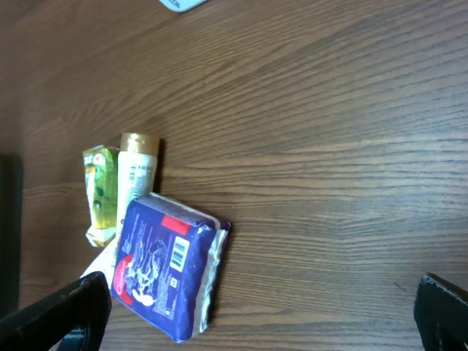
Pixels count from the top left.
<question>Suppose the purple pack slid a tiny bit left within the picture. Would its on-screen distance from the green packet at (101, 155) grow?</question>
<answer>no</answer>
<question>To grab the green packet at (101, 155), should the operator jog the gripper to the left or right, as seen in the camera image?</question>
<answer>left</answer>
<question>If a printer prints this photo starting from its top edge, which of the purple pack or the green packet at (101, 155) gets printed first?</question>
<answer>the green packet</answer>
